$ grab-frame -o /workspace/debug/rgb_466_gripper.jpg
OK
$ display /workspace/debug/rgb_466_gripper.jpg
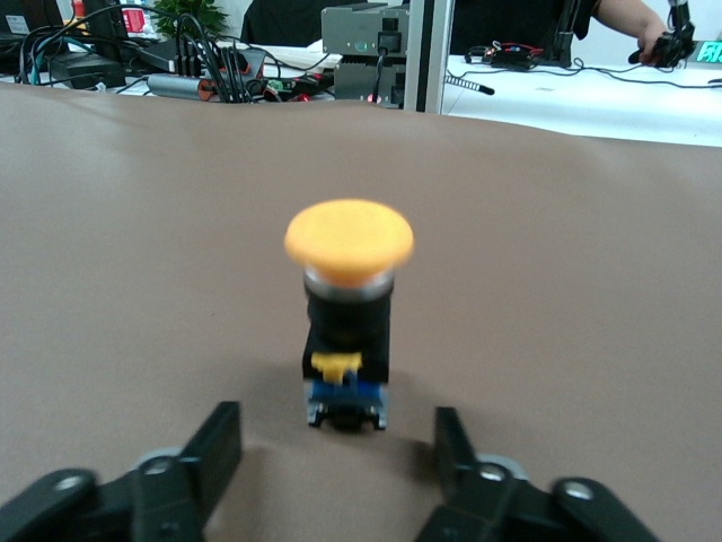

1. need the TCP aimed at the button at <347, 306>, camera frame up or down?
Up
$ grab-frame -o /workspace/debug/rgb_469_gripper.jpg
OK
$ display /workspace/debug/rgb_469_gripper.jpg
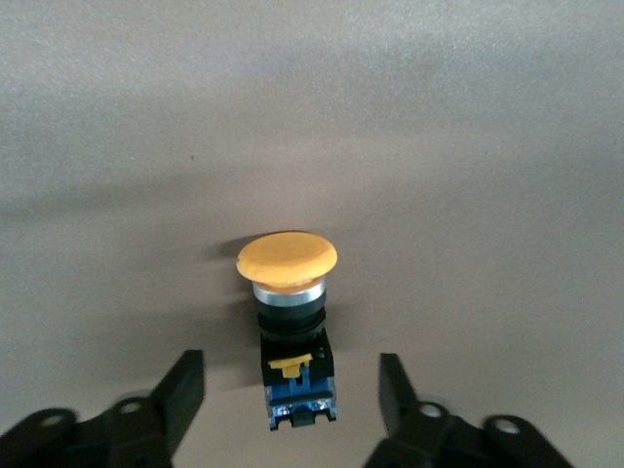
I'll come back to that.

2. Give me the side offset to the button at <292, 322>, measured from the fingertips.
0.2 centimeters to the right
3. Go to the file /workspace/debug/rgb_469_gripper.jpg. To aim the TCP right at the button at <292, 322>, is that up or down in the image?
Up
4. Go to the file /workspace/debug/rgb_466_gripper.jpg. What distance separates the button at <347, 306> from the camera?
12.4 centimeters
